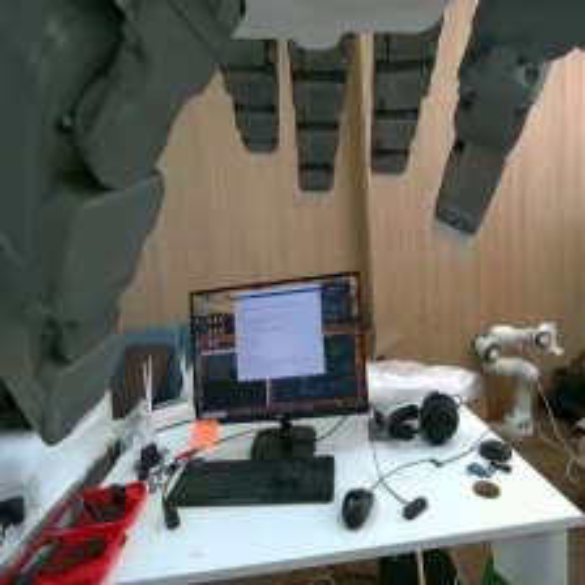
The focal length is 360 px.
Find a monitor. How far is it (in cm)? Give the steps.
Position in the image: (280, 346)
Opposite edges: (193, 371), (360, 361)
Apparent size = sqrt((360 - 193)**2 + (371 - 361)**2) = 167 px
True size ~ 51.1 cm
Depth = focal length * true size / apparent size = 360 * 51.1 / 167 = 110.2 cm
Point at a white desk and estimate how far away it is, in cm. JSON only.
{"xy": [390, 521], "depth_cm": 78.3}
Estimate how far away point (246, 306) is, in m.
1.099
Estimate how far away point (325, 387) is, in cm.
105.8
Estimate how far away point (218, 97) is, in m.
2.622
